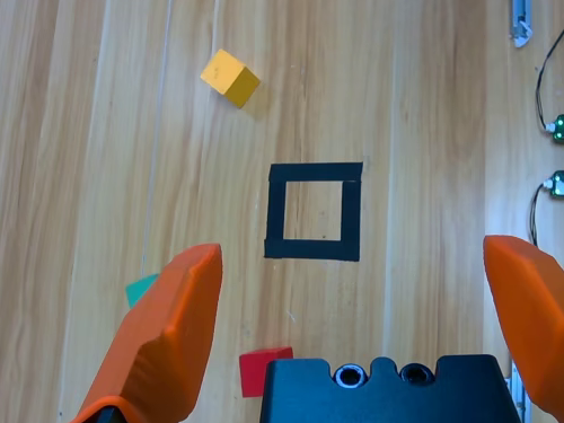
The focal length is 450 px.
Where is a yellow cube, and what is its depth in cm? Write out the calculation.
Location: (230, 78)
Endpoints: (209, 61), (250, 93)
Size in the image = √((250 - 209)² + (93 - 61)²) = 52 px
Actual size ≈ 5.4 cm
Distance from the camera = focal length × actual size / size in the image = 450 × 5.4 / 52 = 46.7 cm
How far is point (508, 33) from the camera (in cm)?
43.1
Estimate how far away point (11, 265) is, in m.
0.575
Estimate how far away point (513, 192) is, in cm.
41.1
